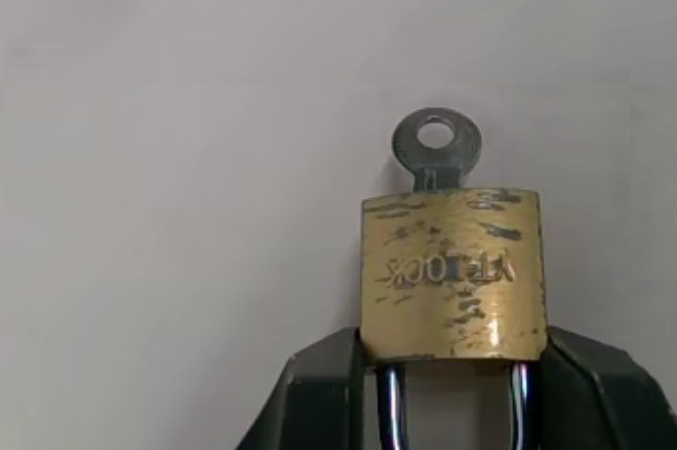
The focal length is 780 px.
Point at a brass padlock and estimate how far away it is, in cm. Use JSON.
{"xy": [451, 253], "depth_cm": 9.5}
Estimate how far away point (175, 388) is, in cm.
10.9
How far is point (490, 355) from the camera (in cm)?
9.1
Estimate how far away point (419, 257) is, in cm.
9.6
